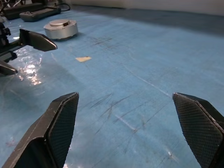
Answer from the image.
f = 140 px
- the motor housing seen at (x=61, y=28) maximum length: 88mm
- spatial distance the motor housing seen at (x=61, y=28) to the small tan scrap seen at (x=83, y=59): 145mm
- camera proximity the motor housing seen at (x=61, y=28) vs the small tan scrap seen at (x=83, y=59): The small tan scrap
